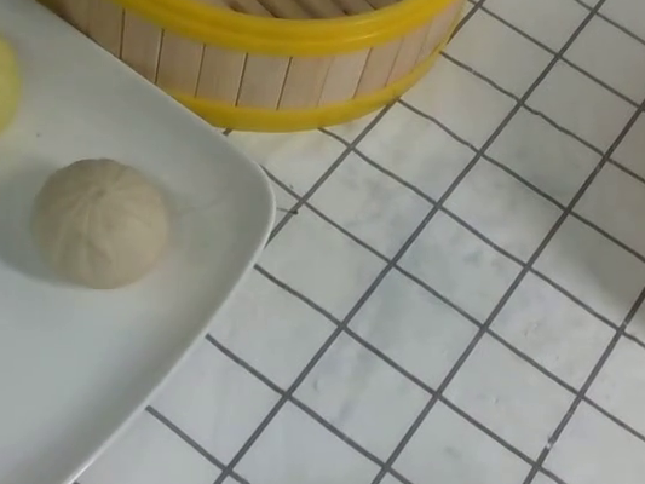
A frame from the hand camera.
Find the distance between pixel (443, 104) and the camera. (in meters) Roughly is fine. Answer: 0.53
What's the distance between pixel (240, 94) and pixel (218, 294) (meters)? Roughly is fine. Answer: 0.10
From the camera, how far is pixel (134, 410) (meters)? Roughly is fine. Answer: 0.40
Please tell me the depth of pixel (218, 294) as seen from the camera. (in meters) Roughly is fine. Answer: 0.43
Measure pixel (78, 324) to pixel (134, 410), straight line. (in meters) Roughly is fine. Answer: 0.05
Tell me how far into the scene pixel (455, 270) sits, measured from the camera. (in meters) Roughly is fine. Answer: 0.48
